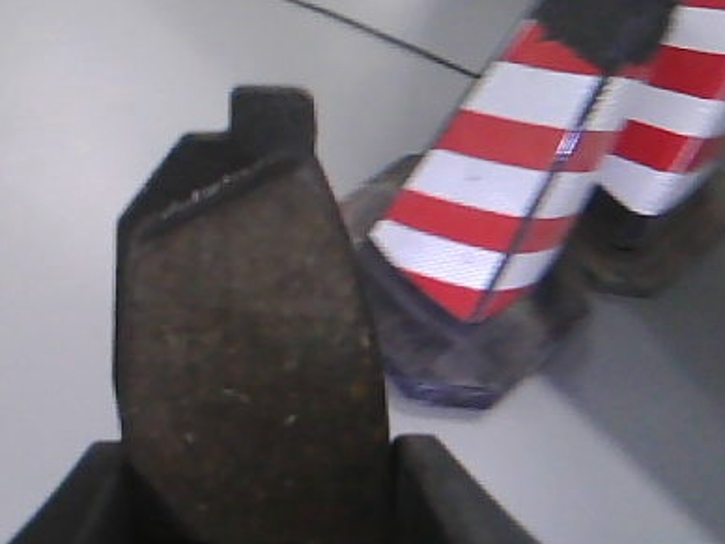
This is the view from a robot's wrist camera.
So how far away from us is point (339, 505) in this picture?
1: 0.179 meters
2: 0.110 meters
2
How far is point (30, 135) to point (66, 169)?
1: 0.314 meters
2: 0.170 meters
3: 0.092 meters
3
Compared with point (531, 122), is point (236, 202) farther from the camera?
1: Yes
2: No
2
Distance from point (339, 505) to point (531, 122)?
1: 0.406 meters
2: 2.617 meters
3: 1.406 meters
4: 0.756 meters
3
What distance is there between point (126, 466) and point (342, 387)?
0.027 meters
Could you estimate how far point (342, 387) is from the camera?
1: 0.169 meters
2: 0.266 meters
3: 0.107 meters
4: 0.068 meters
3
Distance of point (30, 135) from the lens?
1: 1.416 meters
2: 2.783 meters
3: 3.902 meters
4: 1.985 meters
1
